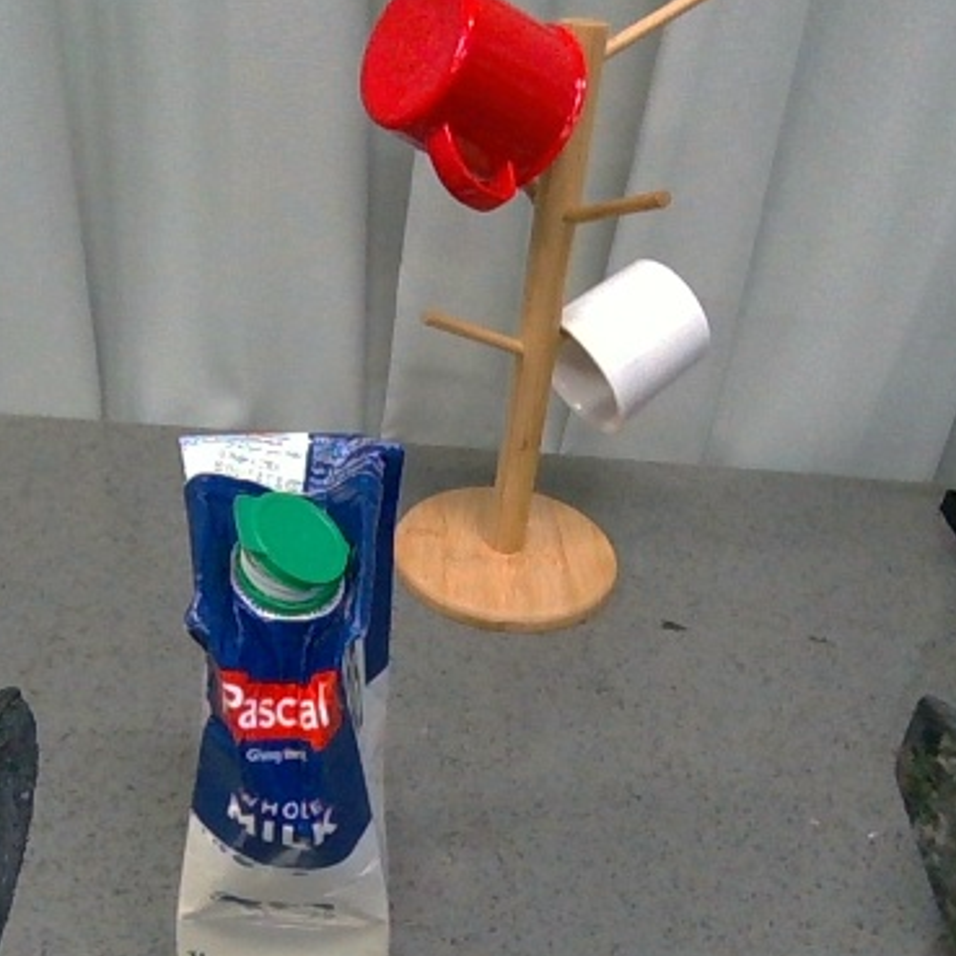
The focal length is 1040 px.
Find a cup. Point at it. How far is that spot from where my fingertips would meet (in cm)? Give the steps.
Where the fingertips would meet: pixel (469, 727), depth ~ 10.2 cm
Cup: pixel (465, 76), depth ~ 39.9 cm
Ahead = object depth - fingertip depth = 39.9 - 10.2 = 29.7 cm
Right of the fingertips ~ 2.9 cm
Down from the fingertips ~ -19.8 cm
Distance = sqrt(ahead**2 + right**2 + down**2) = sqrt(29.7**2 + 2.9**2 + (-19.8)**2) = 35.8 cm
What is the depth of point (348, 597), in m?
0.276
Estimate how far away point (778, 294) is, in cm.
65.9
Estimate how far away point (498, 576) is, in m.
0.577
